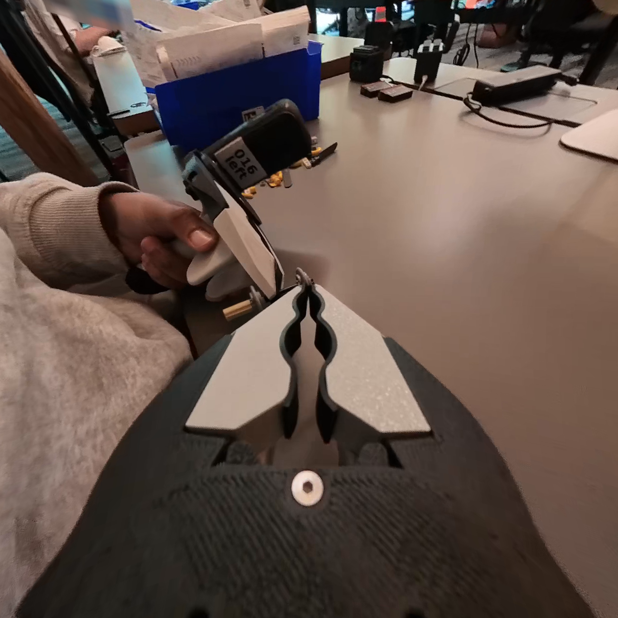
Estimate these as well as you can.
Question: Is the distance from the camera to the grey table at (435, 234) greater than the distance to the grey wheel at (302, 276)? Answer yes or no.
Answer: Yes.

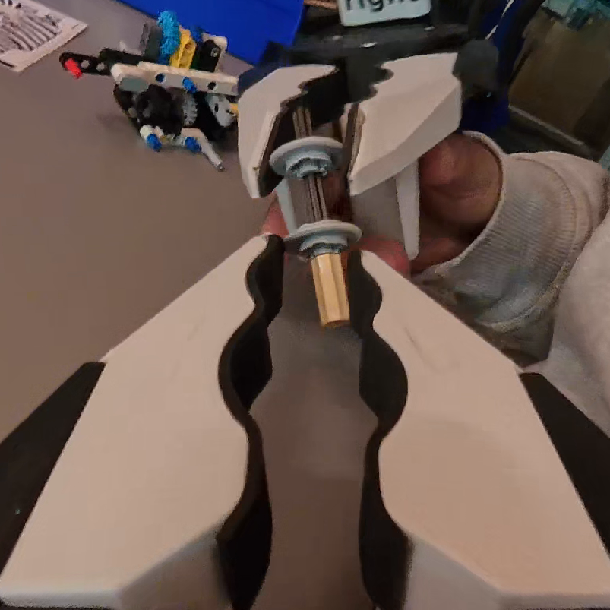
Question: Is the distance from the camera to the tan sleeve at (330, 291) greater than the distance to pixel (65, 130)? Answer yes or no.
Answer: No.

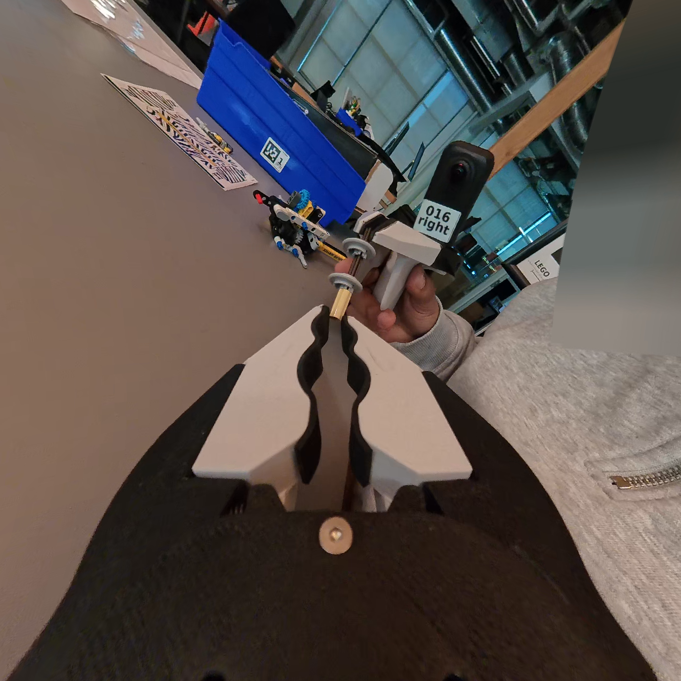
Question: Is the distance from the camera to the blue bin at (269, 121) greater than the distance to pixel (397, 430)? Answer yes or no.
Answer: Yes.

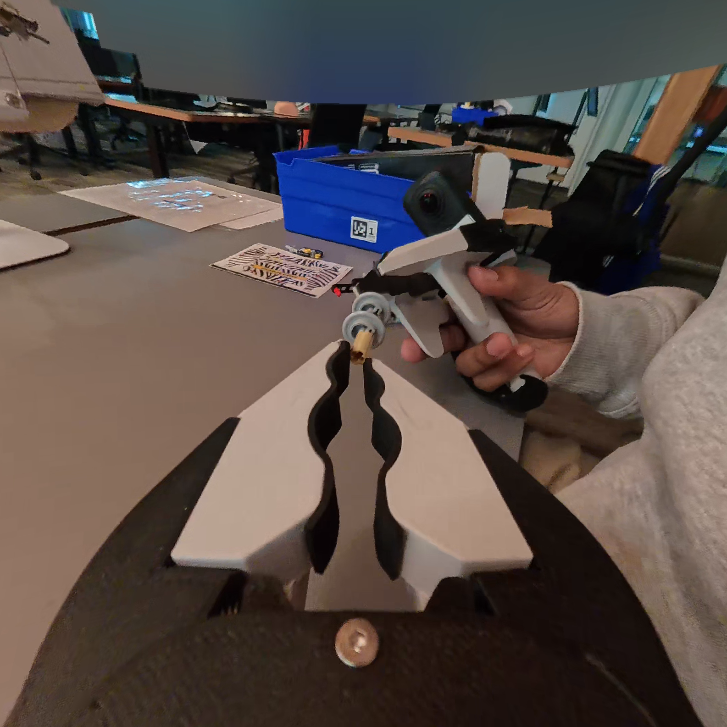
Question: Is the distance from the camera to the partly built model at (369, 324) greater than the distance to the striped sticker sheet at (280, 271)? Answer yes or no.
Answer: No.

